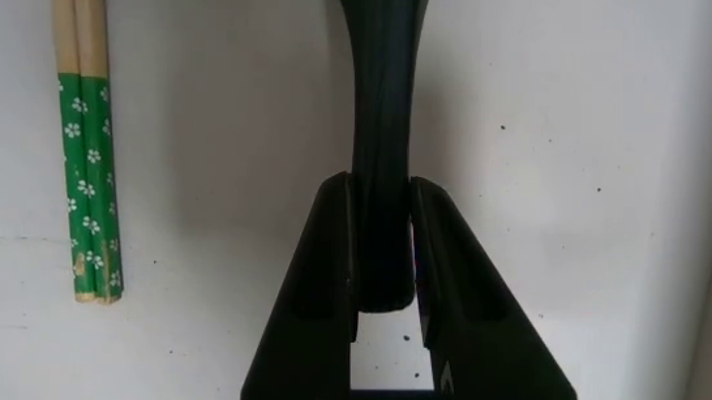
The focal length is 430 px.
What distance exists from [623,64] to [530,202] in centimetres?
6.0

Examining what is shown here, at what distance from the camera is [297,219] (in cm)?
15.9

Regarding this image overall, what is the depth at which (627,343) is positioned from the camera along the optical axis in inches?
7.32

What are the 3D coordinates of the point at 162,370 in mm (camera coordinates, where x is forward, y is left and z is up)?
(172, 79, -69)

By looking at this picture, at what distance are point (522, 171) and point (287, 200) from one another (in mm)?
90

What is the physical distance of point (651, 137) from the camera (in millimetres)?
165

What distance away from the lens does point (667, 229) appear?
0.570 feet

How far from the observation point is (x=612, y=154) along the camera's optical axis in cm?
16.6

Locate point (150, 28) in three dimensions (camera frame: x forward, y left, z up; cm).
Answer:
(14.1, 6.9, 5.8)

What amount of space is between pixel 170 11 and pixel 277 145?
0.185 feet

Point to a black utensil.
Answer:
(385, 72)

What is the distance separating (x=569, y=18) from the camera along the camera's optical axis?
15.2 centimetres

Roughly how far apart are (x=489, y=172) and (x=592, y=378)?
0.107 meters

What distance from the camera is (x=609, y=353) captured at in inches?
7.35

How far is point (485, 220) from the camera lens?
0.546ft
